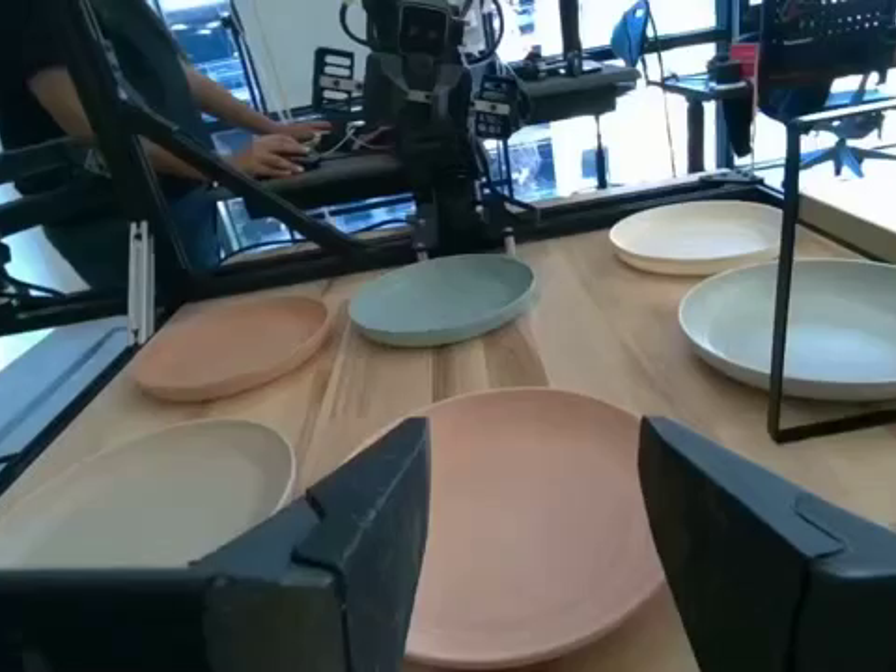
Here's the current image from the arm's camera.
How far is it from the fingertips to the pale plate located at column 887, row 335?
Answer: 43.7 centimeters
